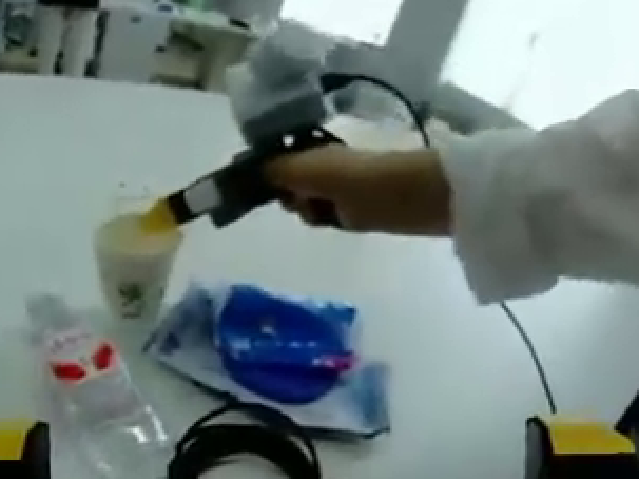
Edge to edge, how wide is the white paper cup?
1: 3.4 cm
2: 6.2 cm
2
